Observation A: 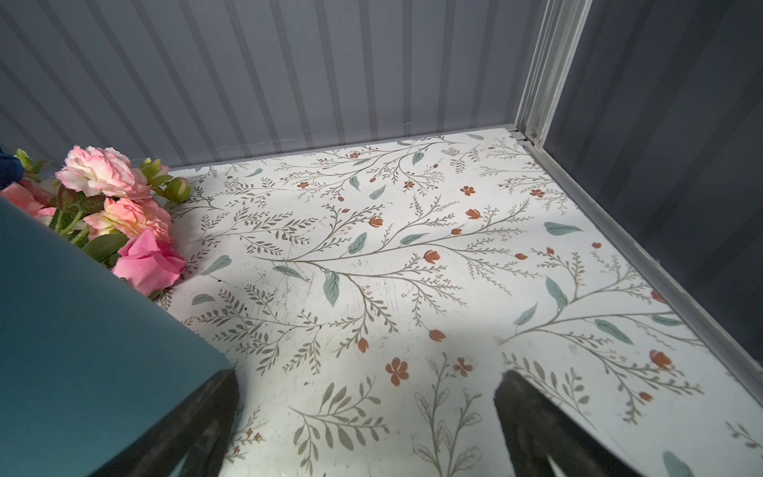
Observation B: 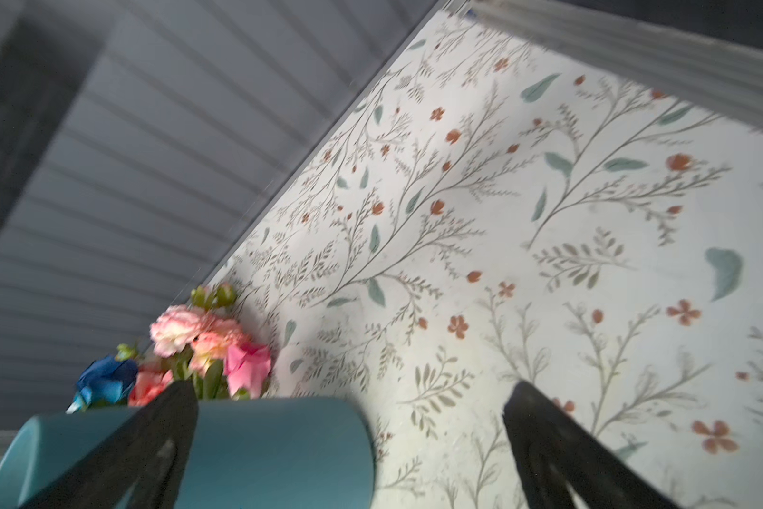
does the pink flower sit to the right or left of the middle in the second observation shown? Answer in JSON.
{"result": "left"}
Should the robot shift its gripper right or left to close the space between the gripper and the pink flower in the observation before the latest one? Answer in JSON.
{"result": "left"}
